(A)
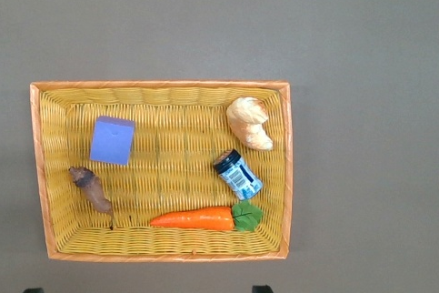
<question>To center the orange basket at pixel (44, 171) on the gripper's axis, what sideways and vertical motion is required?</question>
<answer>18.3 cm left and 0.3 cm up to line up with the orange basket at pixel (44, 171).</answer>
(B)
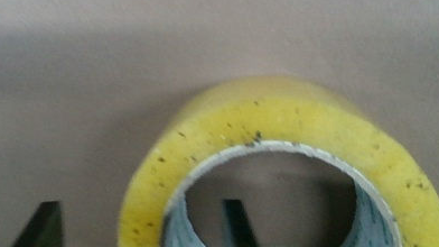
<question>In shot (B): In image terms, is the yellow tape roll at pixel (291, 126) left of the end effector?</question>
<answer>No</answer>
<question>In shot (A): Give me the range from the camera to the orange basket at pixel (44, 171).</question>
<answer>Around 54.2 cm.</answer>
